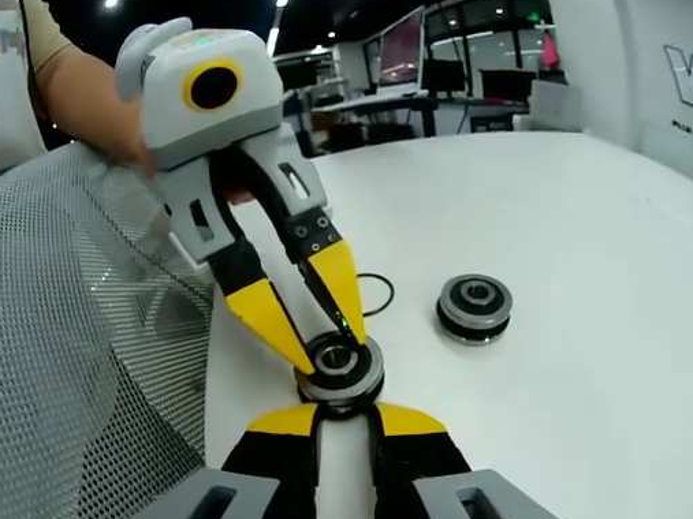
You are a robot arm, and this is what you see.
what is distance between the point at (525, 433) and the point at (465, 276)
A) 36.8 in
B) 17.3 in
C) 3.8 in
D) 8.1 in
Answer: C
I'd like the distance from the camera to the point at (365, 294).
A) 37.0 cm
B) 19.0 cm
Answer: B
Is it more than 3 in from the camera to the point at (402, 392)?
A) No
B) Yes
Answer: B
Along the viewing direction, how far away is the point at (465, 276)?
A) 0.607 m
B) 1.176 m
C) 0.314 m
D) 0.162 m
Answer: D
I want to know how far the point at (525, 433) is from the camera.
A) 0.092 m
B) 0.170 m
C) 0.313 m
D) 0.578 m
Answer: A
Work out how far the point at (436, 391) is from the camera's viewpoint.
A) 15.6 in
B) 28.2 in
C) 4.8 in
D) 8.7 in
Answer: C
